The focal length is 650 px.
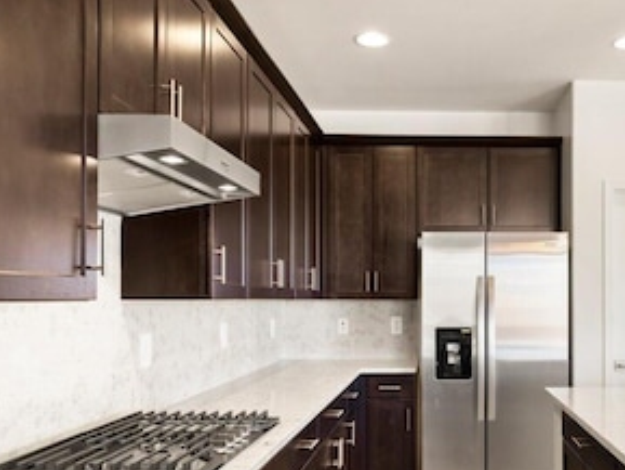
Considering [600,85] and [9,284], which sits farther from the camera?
[600,85]

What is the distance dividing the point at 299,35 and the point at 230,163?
5.38 ft

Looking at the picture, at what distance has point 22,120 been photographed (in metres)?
1.43

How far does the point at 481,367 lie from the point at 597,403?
4.86ft

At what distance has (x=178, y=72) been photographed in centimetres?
227

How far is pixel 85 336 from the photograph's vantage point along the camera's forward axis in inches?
90.1

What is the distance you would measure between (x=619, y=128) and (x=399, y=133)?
5.23 ft

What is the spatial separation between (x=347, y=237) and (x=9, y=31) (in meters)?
3.30

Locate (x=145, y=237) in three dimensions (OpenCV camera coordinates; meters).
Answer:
(-0.57, 0.02, 2.55)

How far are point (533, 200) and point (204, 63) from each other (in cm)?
258

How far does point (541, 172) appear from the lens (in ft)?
14.0

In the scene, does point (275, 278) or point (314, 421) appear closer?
point (314, 421)

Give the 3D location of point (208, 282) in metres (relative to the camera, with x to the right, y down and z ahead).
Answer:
(-0.35, 0.18, 2.49)

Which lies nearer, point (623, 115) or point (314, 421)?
point (314, 421)

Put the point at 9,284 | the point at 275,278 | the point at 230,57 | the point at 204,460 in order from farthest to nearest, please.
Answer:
the point at 275,278 > the point at 230,57 > the point at 204,460 > the point at 9,284

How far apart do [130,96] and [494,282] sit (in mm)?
2612

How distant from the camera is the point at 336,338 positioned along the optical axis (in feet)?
16.0

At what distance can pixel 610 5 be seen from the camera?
2.89 meters

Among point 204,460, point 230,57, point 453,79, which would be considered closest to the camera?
point 204,460

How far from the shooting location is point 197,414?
2.43 metres

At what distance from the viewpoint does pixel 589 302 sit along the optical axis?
12.4ft

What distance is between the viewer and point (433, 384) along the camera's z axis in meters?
3.97

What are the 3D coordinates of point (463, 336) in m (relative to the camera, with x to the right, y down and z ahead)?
(0.96, 0.64, 3.96)
